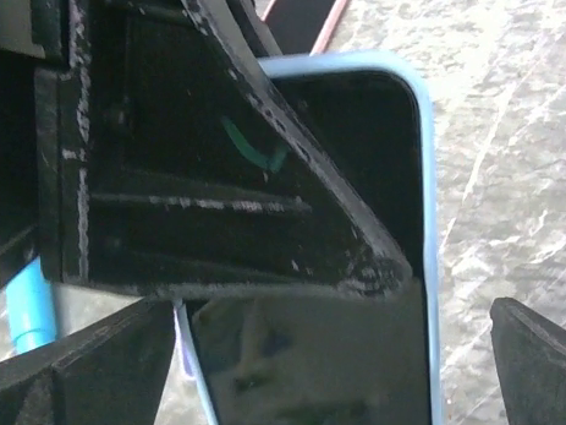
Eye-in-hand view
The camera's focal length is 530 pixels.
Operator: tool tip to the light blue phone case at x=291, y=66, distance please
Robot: 6.6 centimeters.
